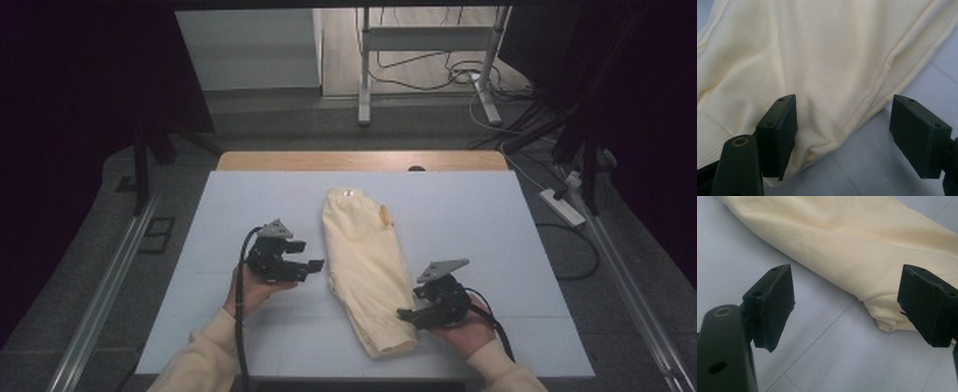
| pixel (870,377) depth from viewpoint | 14.4 centimetres. |
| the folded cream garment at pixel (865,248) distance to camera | 18.0 centimetres. |
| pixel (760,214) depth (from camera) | 17.5 centimetres. |
